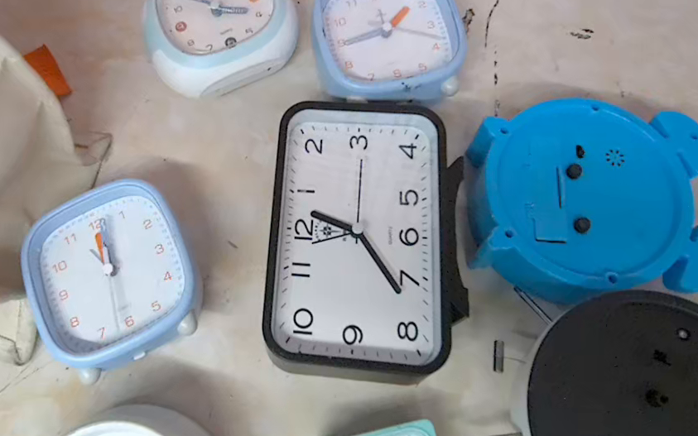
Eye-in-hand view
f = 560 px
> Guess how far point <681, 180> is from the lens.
0.34 metres
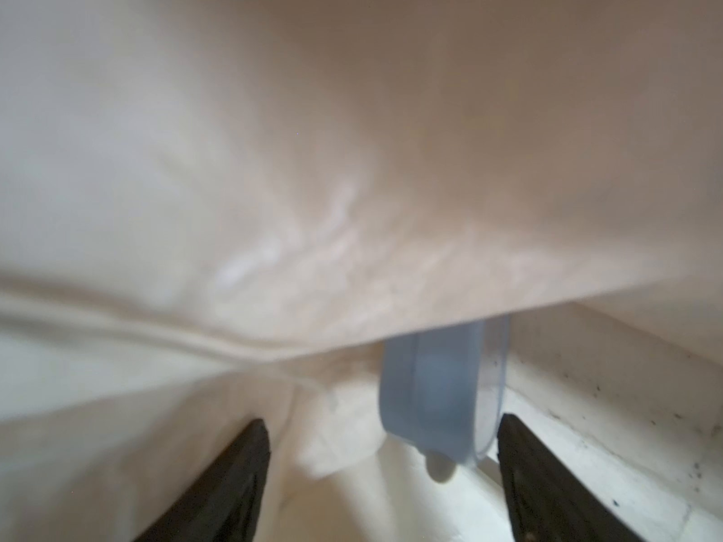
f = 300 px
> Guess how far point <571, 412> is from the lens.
0.16 metres
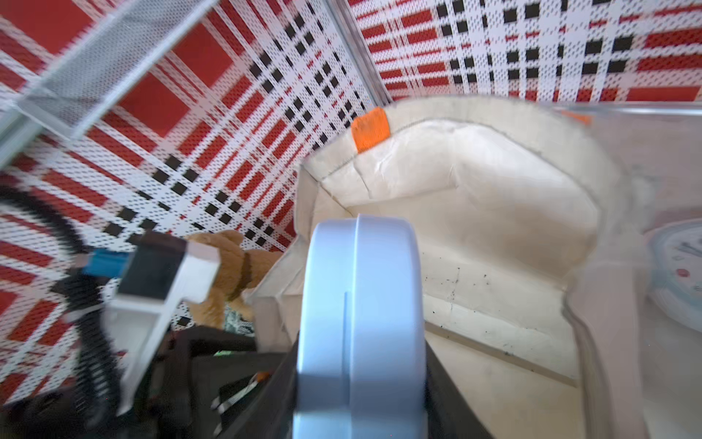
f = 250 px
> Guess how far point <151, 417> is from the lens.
0.13 metres
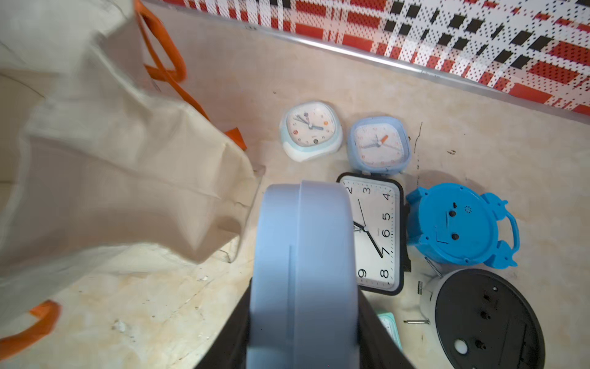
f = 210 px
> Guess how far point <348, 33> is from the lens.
0.46 metres
